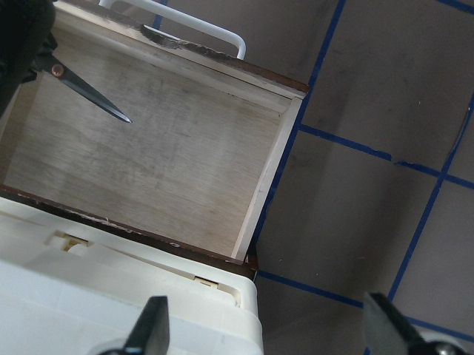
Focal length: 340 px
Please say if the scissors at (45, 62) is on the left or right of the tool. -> Left.
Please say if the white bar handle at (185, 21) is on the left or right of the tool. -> Left.
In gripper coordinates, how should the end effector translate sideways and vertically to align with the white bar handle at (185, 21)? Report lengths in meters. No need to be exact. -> Left: 0.07 m, then up: 0.20 m.
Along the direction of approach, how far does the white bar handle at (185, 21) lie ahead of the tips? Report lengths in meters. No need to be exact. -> 0.23 m.
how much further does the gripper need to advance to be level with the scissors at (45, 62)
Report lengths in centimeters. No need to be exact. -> 15 cm.
